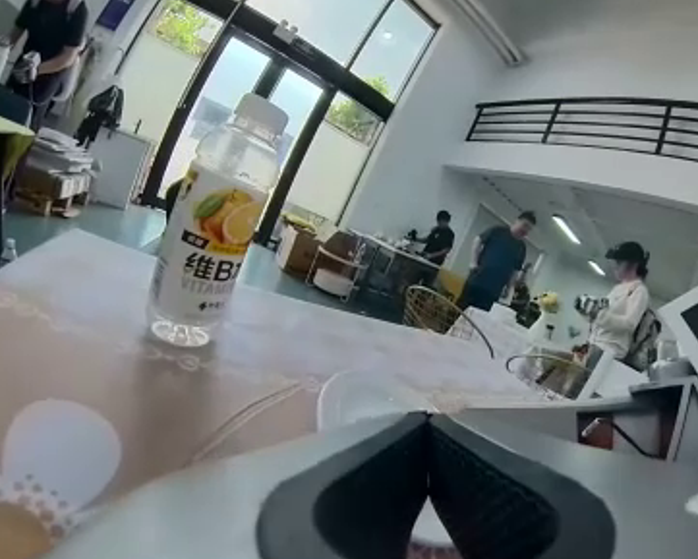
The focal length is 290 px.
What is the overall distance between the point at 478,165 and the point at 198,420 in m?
4.706

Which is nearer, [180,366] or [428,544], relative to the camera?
[428,544]

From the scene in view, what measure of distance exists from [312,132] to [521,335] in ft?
11.868

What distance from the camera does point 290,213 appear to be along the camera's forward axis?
13.439 feet

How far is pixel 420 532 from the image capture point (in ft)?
0.426

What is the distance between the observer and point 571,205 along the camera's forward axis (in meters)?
3.542

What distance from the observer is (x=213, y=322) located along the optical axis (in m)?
0.243

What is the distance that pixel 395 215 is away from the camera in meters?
4.393

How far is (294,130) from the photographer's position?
3728 millimetres

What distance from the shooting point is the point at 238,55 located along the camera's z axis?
10.102ft

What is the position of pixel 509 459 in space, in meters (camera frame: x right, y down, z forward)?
(0.040, 0.049, 0.063)

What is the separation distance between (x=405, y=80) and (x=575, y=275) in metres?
4.499

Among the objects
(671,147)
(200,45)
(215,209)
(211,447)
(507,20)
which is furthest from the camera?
(507,20)

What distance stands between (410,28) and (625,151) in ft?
11.858

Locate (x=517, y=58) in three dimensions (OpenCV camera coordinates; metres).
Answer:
(2.661, -3.897, 3.720)

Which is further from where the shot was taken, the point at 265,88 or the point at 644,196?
the point at 265,88

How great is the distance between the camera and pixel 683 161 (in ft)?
5.026

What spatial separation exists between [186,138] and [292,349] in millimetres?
3929

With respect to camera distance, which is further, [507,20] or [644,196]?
[507,20]

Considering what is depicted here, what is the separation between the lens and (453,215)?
4.750 metres

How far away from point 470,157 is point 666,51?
3.233 meters

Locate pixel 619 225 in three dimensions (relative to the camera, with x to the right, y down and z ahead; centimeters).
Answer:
(384.3, -80.5, 300.3)

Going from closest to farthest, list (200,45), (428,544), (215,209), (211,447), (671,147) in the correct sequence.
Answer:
(428,544) < (211,447) < (215,209) < (671,147) < (200,45)
